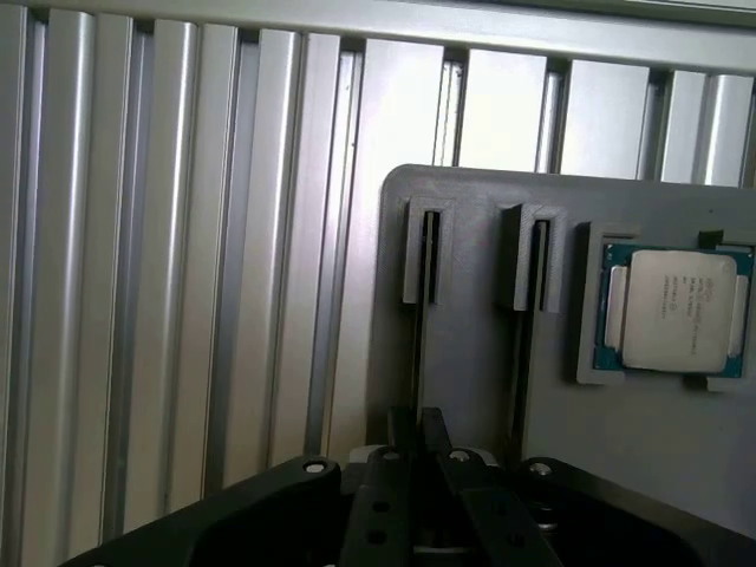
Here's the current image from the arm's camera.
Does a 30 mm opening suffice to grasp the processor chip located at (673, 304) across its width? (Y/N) N
